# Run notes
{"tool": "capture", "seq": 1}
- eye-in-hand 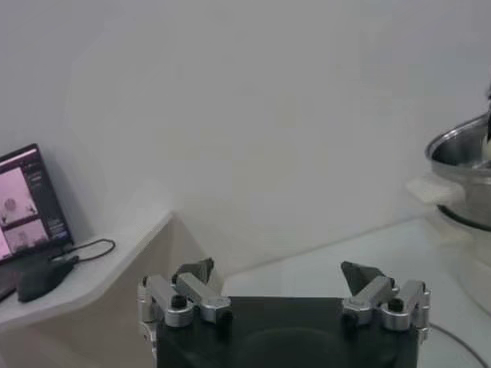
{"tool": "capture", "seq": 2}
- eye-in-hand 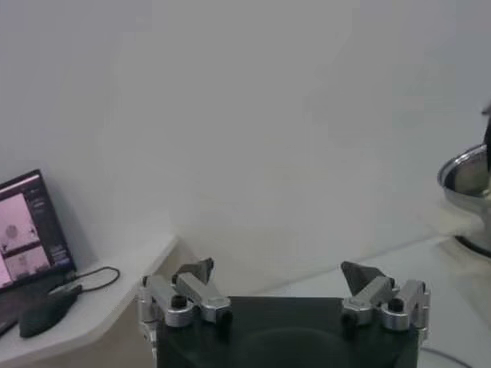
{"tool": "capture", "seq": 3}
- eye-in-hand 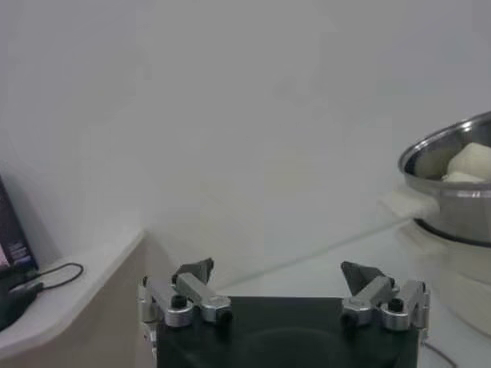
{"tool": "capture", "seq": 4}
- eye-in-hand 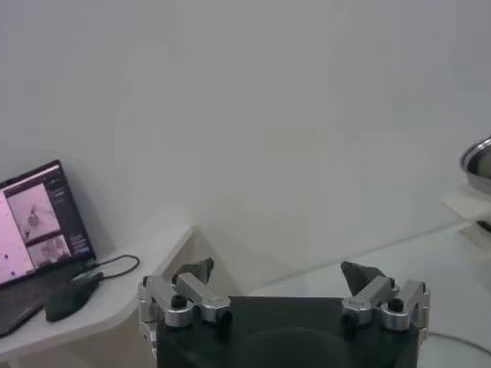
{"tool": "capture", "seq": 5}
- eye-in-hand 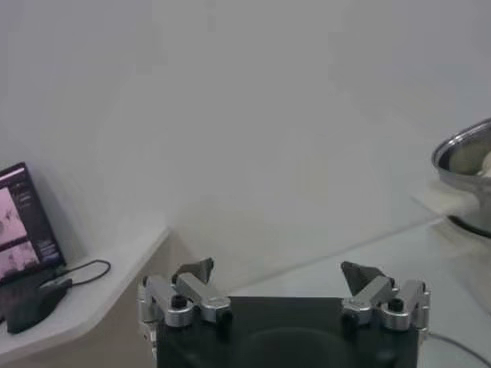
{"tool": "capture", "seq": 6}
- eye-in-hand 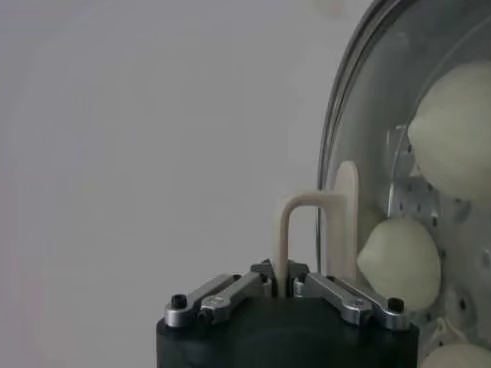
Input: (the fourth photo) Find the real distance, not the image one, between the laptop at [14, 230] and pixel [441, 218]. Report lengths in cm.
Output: The segment joining the laptop at [14, 230] and pixel [441, 218] has a length of 98.8 cm.
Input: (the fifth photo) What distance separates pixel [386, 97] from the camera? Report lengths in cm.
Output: The range from the camera to pixel [386, 97] is 64.6 cm.
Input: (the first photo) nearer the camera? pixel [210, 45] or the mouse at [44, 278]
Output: In the depth comparison of pixel [210, 45] and the mouse at [44, 278], the closer one is the mouse at [44, 278].
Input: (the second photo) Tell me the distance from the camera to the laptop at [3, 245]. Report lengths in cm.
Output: The depth of the laptop at [3, 245] is 79.3 cm.
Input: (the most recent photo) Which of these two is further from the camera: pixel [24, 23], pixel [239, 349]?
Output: Of pixel [24, 23] and pixel [239, 349], the one farther from the camera is pixel [24, 23].
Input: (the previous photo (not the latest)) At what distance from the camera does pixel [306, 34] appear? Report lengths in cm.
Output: Pixel [306, 34] has a depth from the camera of 63.4 cm.
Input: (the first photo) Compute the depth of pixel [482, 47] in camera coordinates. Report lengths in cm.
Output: The camera's distance to pixel [482, 47] comes out to 60.9 cm.
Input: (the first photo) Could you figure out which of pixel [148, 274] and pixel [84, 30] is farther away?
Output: Of pixel [148, 274] and pixel [84, 30], the one sitting further away is pixel [148, 274].
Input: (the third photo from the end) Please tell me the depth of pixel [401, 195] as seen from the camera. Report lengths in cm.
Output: The range from the camera to pixel [401, 195] is 68.7 cm.
